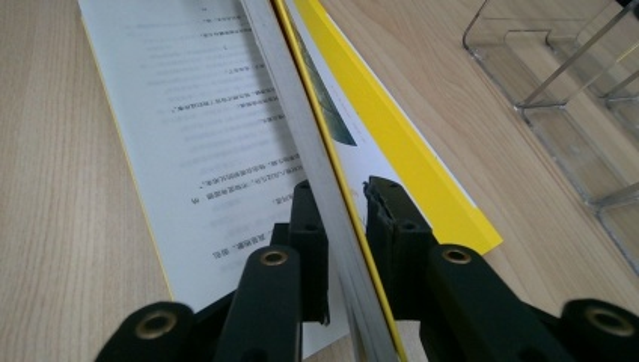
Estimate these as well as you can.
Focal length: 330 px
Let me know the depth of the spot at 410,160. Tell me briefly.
It's about 190 mm away.

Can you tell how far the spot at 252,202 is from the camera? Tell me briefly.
I'd estimate 151 mm.

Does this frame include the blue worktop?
No.

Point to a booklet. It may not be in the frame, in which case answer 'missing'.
354,97

